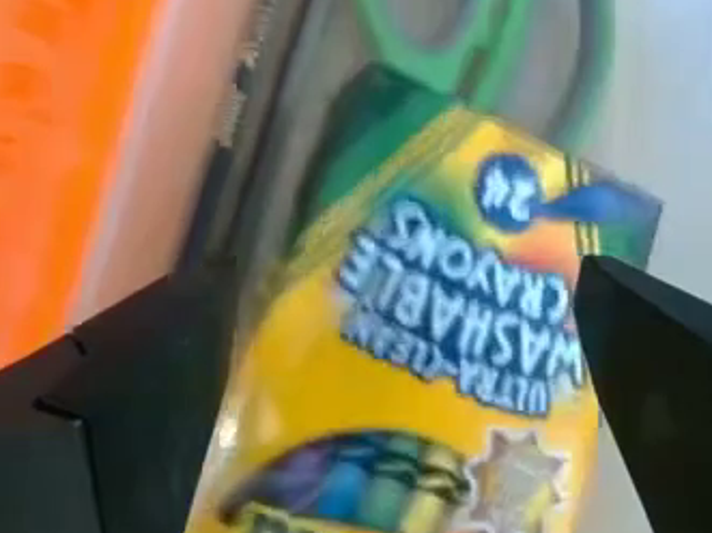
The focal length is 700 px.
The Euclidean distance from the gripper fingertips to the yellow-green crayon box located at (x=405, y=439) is 3.3 centimeters.
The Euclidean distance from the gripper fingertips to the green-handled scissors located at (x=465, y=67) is 8.7 centimeters.
